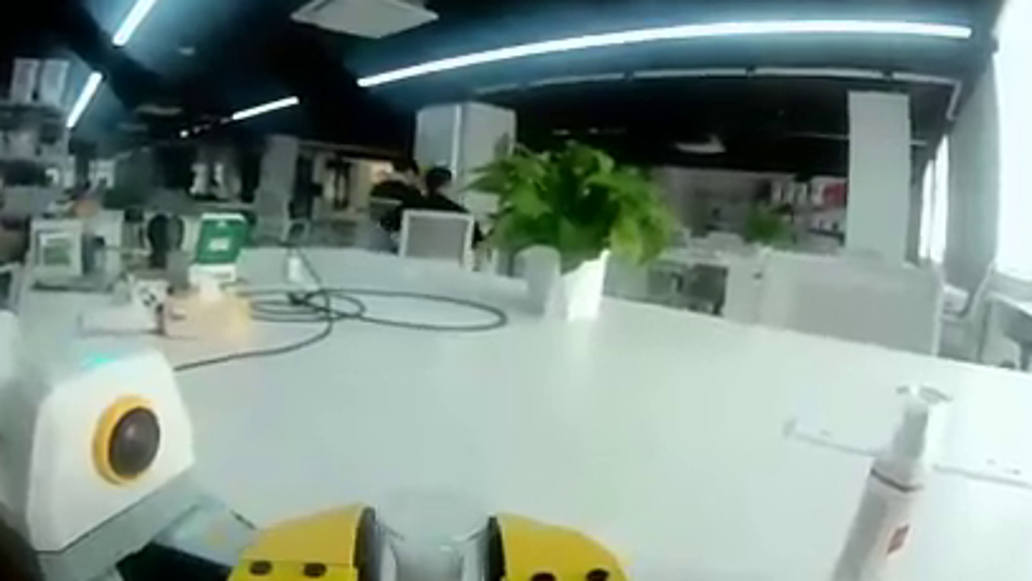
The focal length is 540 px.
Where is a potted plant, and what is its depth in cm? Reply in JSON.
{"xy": [574, 216], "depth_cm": 86.3}
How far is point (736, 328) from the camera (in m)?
0.98
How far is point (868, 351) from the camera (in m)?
0.77
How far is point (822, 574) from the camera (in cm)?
21.6
